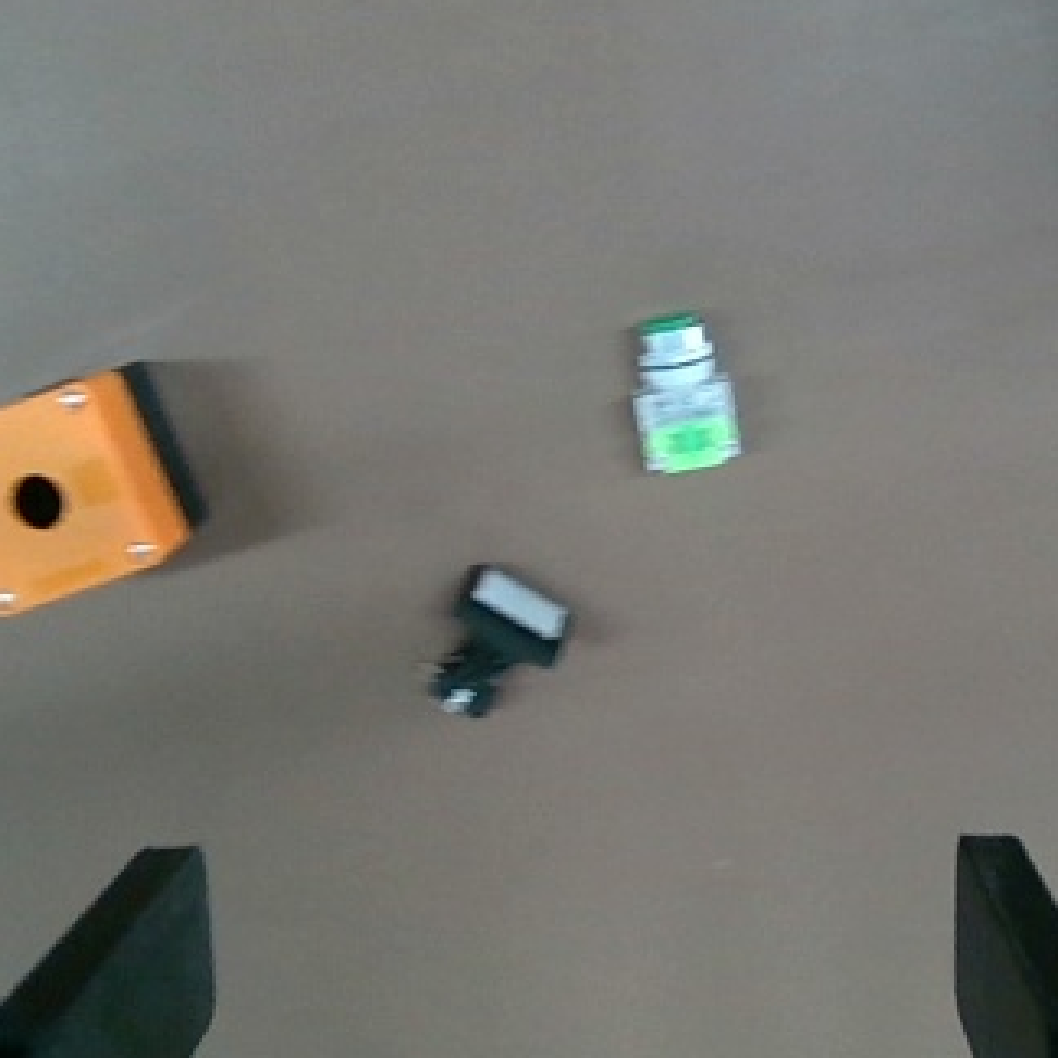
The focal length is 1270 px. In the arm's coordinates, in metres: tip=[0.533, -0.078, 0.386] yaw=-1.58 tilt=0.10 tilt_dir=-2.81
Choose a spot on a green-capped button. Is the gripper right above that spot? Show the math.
Green-capped button: pixel (684, 396)
Spot straight below the gripper: (614, 371)
Error right in the image ≈ 0.029 m
Error up in the image ≈ -0.008 m
Image right, in the arm's axes = (cos(yaw), sin(yaw)) = (cos(-1.58), sin(-1.58)) = (-0.009, -1.000)
Image up, in the arm's axes = (-sin(yaw), cos(yaw)) = (1.000, -0.009)
Move = error right × image right + error up × image up = 0.029 × (-0.009, -1.000) + (-0.008) × (1.000, -0.009) = (-0.008, -0.029) m
Goal = tip + move = (0.533, -0.078) + (-0.008, -0.029) = (0.525, -0.107) m
Length of the move = √((-0.008)² + (-0.029)²) = 0.030 m
Lined up (within 0.02 m)? 0.030 ≥ 0.02, so no
